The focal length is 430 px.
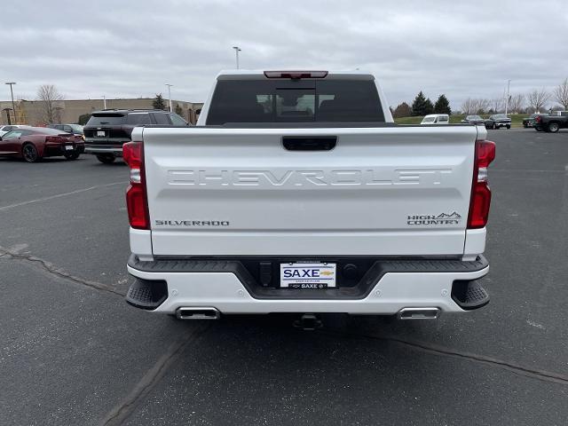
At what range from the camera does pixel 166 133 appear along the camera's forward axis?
243 centimetres

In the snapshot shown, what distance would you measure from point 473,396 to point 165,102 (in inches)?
3129

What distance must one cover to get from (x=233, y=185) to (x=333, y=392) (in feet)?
4.88

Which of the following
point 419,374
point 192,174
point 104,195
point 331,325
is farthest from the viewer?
point 104,195

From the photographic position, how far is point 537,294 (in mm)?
4195

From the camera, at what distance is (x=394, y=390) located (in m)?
2.79

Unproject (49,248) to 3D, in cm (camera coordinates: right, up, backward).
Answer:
(-317, -47, -574)

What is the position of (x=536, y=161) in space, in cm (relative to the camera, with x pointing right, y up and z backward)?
(954, 193, -1609)

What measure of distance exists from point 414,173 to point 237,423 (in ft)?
5.85

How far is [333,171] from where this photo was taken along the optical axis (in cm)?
246

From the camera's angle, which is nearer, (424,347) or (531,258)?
(424,347)

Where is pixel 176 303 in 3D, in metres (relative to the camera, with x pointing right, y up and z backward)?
(-0.66, -0.56, -2.61)

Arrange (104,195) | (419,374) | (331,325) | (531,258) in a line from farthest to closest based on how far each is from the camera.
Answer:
(104,195), (531,258), (331,325), (419,374)

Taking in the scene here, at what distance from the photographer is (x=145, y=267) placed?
2582mm

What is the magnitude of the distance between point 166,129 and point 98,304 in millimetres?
2367

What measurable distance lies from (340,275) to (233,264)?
0.67 m

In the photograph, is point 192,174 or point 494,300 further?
point 494,300

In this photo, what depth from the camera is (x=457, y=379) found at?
9.53ft

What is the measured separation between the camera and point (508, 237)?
6.16m

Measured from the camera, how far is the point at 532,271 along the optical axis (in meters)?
4.82

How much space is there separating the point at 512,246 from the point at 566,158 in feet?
46.2

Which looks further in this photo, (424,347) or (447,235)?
(424,347)

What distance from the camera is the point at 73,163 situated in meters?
17.0
